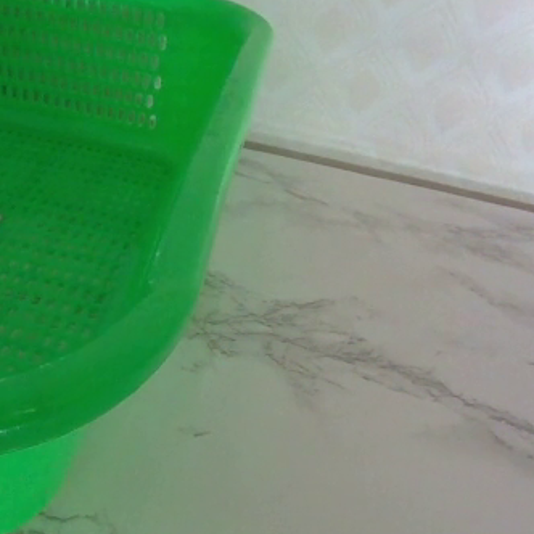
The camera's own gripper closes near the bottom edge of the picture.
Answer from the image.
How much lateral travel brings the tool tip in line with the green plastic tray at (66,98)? 11.2 cm to the left.
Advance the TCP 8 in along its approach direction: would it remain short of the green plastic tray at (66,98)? Yes.
